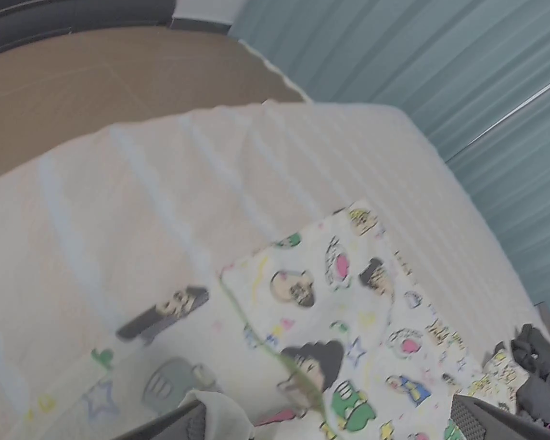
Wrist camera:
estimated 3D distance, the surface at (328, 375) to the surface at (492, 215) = 155.7 centimetres
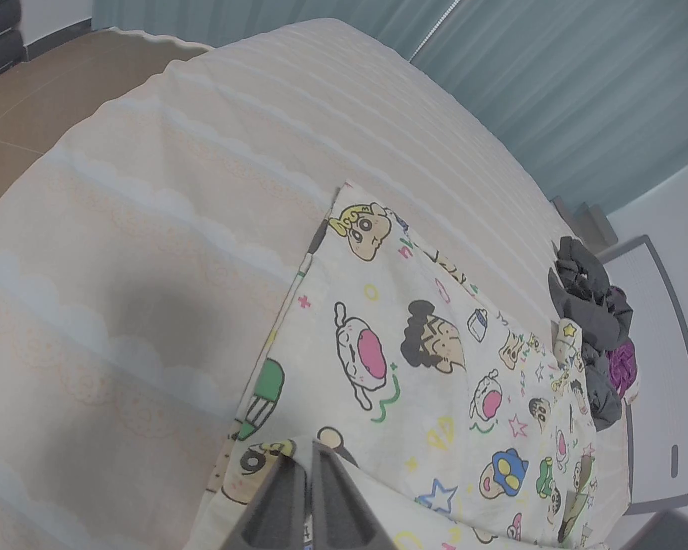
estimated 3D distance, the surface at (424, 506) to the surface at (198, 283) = 15.8 centimetres
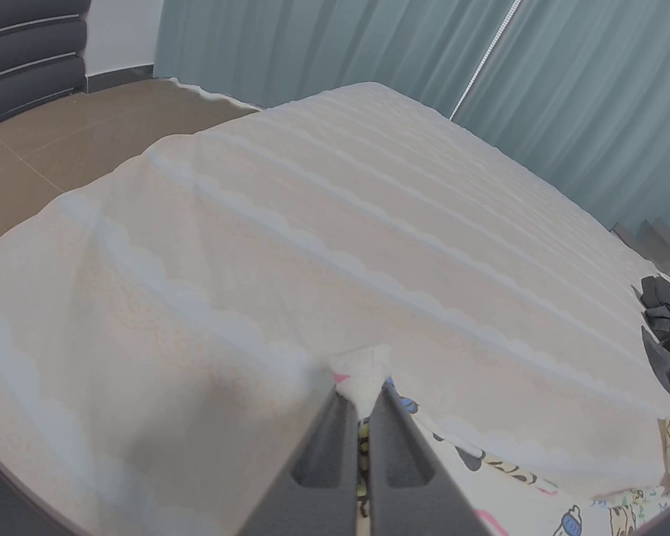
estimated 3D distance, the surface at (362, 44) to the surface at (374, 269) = 127.9 centimetres
